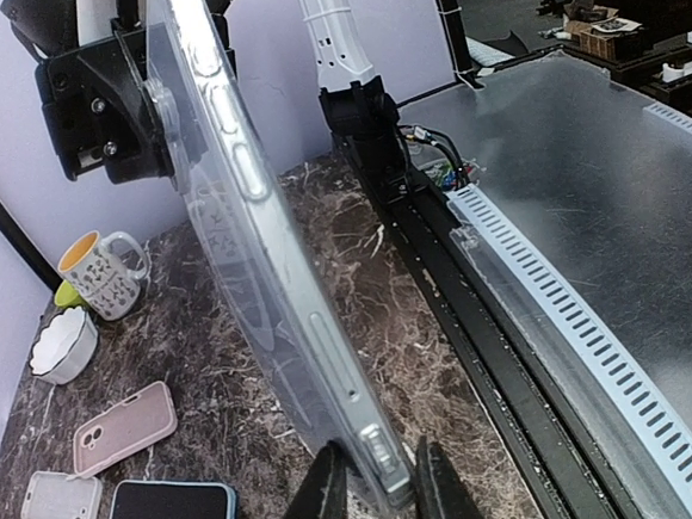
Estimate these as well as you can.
Q: The phone @ column 144, row 504 is how far from the camera?
A: Its depth is about 29.3 centimetres.
Q: How far must I translate sideways so my jaws align with the phone @ column 144, row 504?
A: 21.9 centimetres left, approximately.
Q: How much does the wrist need to advance for the fingertips to be even with the pink case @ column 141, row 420?
A: Looks like 20.1 centimetres.
Q: Would lining up on the pink case mean heading right? Write 1 for yes and 0 for no.
A: 0
